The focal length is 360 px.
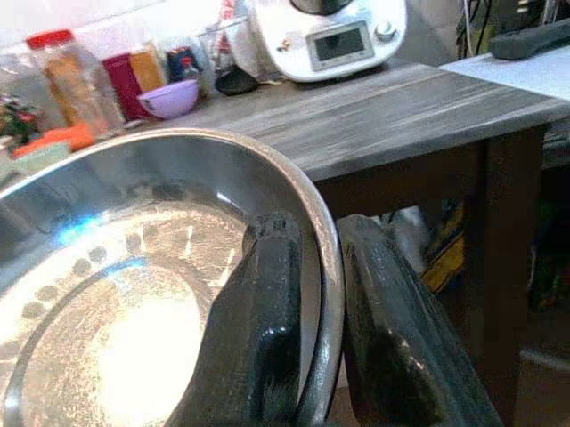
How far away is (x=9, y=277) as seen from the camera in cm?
16.6

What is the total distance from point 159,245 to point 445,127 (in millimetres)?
318

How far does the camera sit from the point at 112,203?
0.181 meters

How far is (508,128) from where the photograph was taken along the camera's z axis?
0.359m

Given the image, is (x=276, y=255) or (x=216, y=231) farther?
(x=216, y=231)

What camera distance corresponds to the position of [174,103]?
0.793 metres

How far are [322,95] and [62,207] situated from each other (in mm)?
536

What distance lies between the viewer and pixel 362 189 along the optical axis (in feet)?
1.301

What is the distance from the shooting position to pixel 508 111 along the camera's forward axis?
366mm

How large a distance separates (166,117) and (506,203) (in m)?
0.685

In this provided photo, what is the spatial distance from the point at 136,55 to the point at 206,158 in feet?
2.745

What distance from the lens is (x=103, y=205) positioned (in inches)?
7.11

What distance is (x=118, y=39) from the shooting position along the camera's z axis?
93.3 cm

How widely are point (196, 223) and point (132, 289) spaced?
0.126 ft

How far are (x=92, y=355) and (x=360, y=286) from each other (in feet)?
0.376

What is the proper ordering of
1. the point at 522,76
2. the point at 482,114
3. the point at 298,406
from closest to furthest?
the point at 298,406, the point at 482,114, the point at 522,76

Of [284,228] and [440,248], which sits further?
[440,248]

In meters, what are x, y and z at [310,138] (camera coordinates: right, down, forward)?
(0.030, -0.086, 0.448)

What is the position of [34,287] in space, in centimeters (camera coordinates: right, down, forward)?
(-11.6, 3.7, 16.5)

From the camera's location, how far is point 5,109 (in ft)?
2.742

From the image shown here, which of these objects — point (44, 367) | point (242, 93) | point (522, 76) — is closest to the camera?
point (44, 367)

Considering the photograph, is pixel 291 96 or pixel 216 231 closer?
pixel 216 231

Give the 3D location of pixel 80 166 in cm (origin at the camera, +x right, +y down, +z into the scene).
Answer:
(-10.0, -2.0, 17.5)
